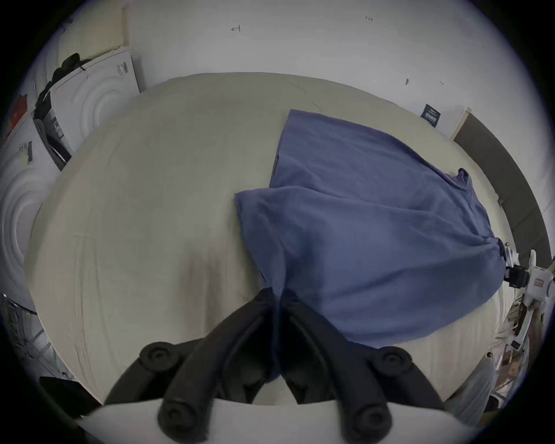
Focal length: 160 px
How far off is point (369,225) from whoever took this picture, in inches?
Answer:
about 6.2 in
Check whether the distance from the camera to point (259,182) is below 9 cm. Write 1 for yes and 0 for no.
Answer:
0
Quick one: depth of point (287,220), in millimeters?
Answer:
about 150 mm
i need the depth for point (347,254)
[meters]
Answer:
about 0.141 m
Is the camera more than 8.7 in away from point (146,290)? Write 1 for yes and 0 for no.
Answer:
0
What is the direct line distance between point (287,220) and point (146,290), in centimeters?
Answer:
about 15.0 cm
